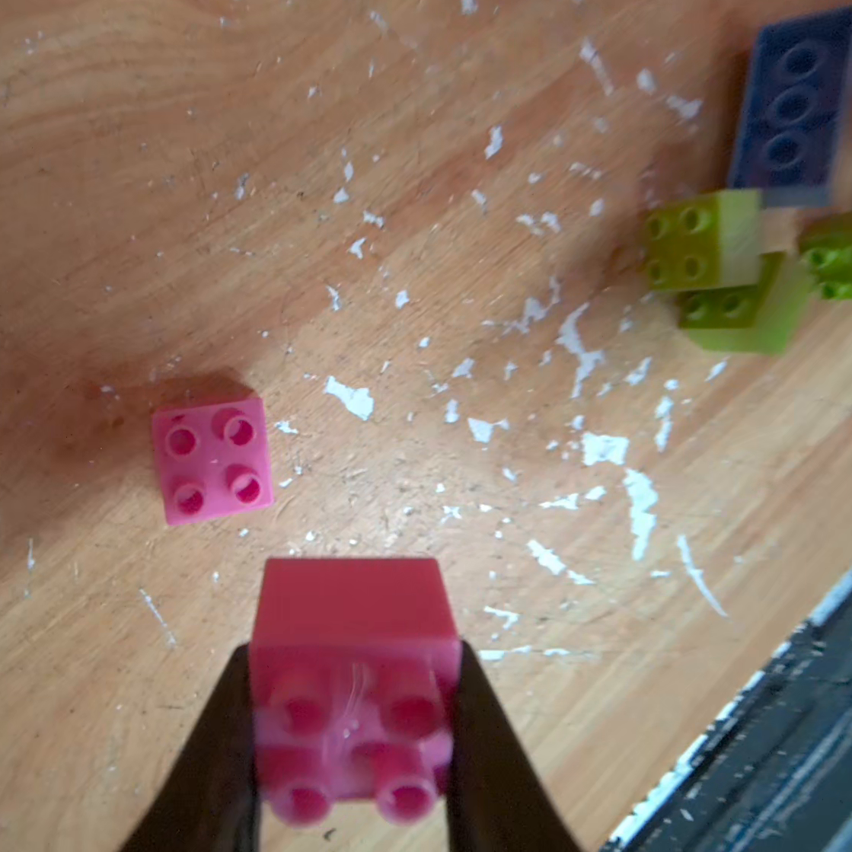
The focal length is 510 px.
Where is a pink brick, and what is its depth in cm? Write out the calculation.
Position in the image: (214, 469)
Endpoints: (205, 406), (220, 516)
Span in the image = sqrt((220 - 205)^2 + (516 - 406)^2) = 111 px
Physical span ≈ 3.1 cm
Depth = focal length * physical span / span in the image = 510 * 3.1 / 111 = 14.2 cm
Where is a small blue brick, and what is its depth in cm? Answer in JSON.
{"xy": [802, 66], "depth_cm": 19.7}
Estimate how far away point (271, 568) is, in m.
0.097
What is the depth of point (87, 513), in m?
0.159
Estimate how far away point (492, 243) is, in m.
0.189
